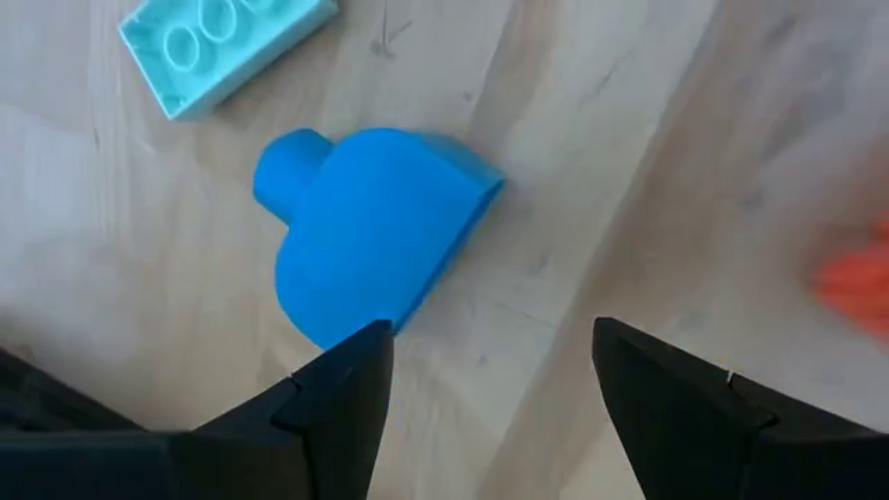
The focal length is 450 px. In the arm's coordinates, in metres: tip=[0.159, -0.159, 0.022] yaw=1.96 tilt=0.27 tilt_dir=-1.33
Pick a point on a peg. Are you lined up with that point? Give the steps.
Peg: at (368, 221)
Going straight down, the gripper lands at: (514, 272)
Gap right in the image ≈ -0.036 m
Gap up in the image ≈ 0.023 m
Image right, in the arm's axes = (cos(yaw), sin(yaw)) = (cos(1.96), sin(1.96)) = (-0.379, 0.925)
Image up, in the arm's axes = (-sin(yaw), cos(yaw)) = (-0.925, -0.379)
Move = gap right × image right + gap up × image up = -0.036 × (-0.379, 0.925) + 0.023 × (-0.925, -0.379) = (-0.008, -0.042) m
Goal = tip + move = (0.159, -0.159) + (-0.008, -0.042) = (0.151, -0.201) m
Distance to move = √((-0.008)² + (-0.042)²) = 0.043 m
Lined up (within 0.02 m)? 0.043 ≥ 0.02, so no
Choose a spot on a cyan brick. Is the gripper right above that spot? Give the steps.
Cyan brick: at (222, 50)
Going straight down, the gripper lands at: (514, 272)
Gap right in the image ≈ -0.096 m
Gap up in the image ≈ 0.071 m
Image right, in the arm's axes = (cos(yaw), sin(yaw)) = (cos(1.96), sin(1.96)) = (-0.379, 0.925)
Image up, in the arm's axes = (-sin(yaw), cos(yaw)) = (-0.925, -0.379)
Move = gap right × image right + gap up × image up = -0.096 × (-0.379, 0.925) + 0.071 × (-0.925, -0.379) = (-0.029, -0.116) m
Goal = tip + move = (0.159, -0.159) + (-0.029, -0.116) = (0.130, -0.275) m
Distance to move = √((-0.029)² + (-0.116)²) = 0.120 m
Lined up (within 0.02 m)? 0.120 ≥ 0.02, so no
